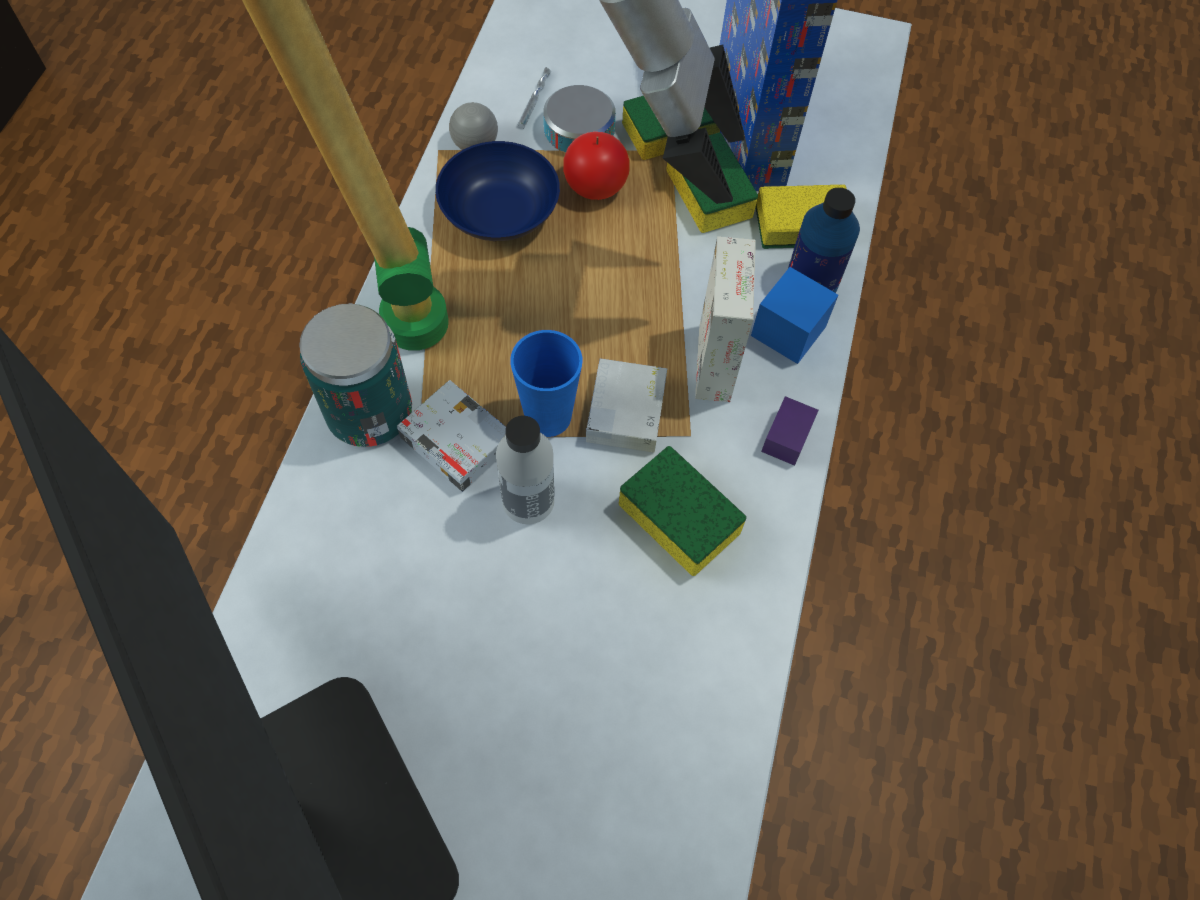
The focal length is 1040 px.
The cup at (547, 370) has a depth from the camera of 103.8 cm.
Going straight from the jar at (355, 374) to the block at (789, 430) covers 42.5 cm.
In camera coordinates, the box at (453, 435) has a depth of 102.8 cm.
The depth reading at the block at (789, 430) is 104.0 cm.
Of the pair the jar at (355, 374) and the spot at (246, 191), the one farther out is the spot at (246, 191).
